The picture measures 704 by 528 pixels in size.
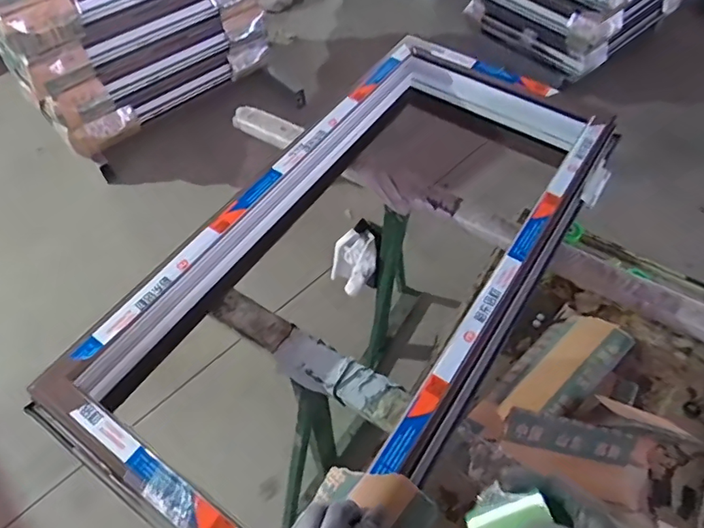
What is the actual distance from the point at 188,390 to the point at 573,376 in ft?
3.637

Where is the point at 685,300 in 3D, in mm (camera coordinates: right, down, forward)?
(548, 61, 820)

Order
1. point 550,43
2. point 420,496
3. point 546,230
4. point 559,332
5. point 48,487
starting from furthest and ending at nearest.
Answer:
1. point 550,43
2. point 48,487
3. point 559,332
4. point 546,230
5. point 420,496

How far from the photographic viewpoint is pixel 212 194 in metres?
2.211

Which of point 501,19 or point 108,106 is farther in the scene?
point 501,19

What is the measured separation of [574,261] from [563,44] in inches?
66.20

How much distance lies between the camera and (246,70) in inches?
95.76

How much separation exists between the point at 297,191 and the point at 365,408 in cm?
42.3

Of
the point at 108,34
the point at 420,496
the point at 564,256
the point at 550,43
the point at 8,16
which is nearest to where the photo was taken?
the point at 420,496

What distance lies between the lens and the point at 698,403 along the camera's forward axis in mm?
967

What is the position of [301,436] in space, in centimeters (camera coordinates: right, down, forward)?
(-9.6, 32.7, 94.4)

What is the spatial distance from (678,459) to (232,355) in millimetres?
1171

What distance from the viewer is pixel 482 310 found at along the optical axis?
27.02 inches

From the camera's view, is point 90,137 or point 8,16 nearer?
point 8,16

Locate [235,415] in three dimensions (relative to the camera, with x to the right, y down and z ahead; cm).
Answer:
(-36.4, 47.3, 156.1)

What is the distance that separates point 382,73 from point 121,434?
0.832m

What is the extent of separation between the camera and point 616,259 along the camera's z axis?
1.145 meters

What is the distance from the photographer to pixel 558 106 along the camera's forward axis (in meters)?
0.913

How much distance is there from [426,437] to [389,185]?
526 mm

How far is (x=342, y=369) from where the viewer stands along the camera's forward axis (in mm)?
791

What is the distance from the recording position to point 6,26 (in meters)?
1.642

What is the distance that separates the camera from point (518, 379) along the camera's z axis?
95.1 cm

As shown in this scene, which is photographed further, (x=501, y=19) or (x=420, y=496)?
(x=501, y=19)
